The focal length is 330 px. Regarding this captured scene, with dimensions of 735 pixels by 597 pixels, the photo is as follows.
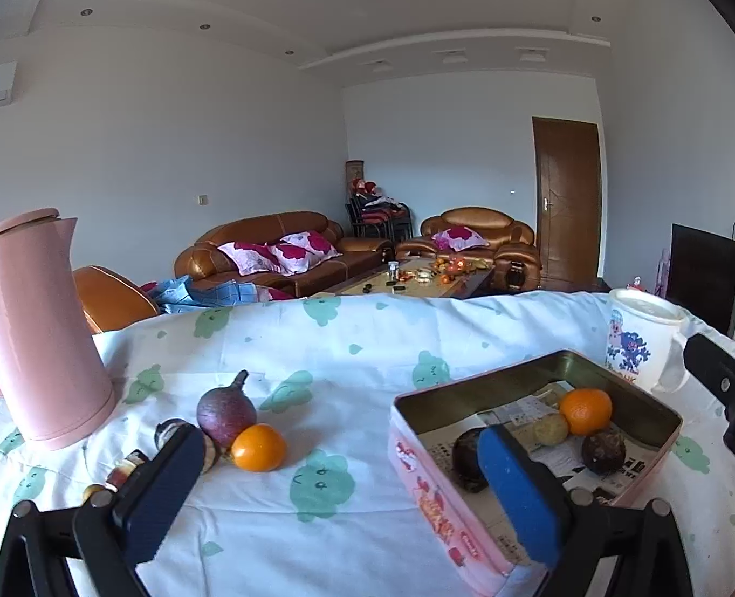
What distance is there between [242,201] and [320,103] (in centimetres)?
200.4

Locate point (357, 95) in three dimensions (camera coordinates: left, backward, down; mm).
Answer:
(80, -4260, -3040)

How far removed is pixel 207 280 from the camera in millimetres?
2198

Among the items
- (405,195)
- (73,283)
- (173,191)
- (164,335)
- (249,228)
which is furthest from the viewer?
(405,195)

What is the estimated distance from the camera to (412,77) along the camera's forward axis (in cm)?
386.8

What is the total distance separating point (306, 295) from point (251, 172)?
1.602 metres

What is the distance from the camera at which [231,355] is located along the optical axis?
0.337 meters

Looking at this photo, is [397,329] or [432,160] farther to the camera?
[432,160]

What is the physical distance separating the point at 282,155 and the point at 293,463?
3.765 meters

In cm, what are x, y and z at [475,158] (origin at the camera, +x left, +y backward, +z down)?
(-141.9, -387.8, -184.4)

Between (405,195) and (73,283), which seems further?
(405,195)

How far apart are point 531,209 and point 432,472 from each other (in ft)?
14.204

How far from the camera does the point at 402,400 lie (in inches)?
8.73

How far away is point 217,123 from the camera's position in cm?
260.8

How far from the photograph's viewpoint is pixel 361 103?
4273 mm

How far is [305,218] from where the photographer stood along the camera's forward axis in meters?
3.491

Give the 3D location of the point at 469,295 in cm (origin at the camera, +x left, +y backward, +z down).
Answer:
(-56.3, -176.5, -2.2)

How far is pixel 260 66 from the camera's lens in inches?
114.54

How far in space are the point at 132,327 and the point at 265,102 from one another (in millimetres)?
3605

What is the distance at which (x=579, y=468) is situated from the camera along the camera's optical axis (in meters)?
0.185

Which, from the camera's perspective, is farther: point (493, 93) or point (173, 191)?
point (493, 93)

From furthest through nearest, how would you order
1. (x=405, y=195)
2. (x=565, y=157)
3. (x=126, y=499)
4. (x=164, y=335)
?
(x=405, y=195)
(x=565, y=157)
(x=164, y=335)
(x=126, y=499)

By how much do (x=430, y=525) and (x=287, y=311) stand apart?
27.5cm
